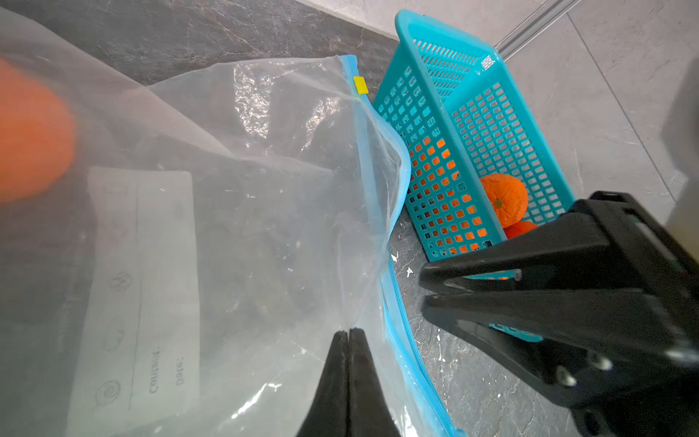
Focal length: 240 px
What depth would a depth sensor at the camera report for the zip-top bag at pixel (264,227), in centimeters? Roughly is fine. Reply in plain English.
Looks like 20 cm.
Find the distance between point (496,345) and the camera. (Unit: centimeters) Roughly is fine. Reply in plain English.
Depth: 12 cm.
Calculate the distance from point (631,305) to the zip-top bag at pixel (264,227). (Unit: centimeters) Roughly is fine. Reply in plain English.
20 cm or so.
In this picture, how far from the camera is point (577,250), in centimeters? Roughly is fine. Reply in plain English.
About 11 cm from the camera.
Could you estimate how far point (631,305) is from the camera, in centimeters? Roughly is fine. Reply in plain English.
That's 9 cm.
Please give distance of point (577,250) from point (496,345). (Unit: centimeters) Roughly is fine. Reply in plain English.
5 cm or so.
